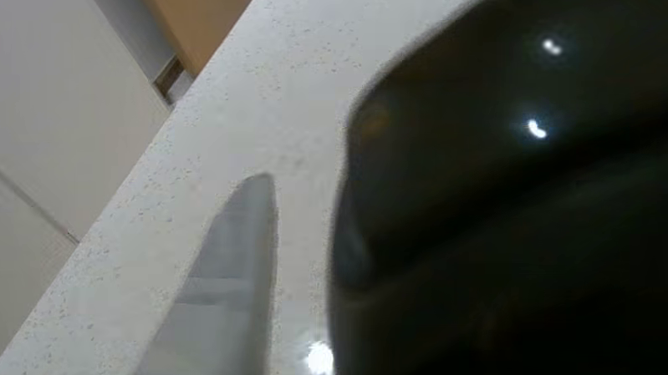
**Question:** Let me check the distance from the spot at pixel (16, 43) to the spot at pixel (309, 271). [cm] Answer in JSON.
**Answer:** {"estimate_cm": 132.7}

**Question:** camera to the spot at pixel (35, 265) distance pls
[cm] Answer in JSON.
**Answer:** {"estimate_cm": 139.7}

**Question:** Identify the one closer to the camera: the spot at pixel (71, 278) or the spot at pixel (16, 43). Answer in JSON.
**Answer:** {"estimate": "spot at pixel (71, 278)"}

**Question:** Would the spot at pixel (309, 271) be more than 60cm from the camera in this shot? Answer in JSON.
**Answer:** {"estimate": false}

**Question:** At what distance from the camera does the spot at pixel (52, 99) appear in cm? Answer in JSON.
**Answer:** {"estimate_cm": 142.7}

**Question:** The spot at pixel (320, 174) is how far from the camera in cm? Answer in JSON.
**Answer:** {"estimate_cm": 37.5}

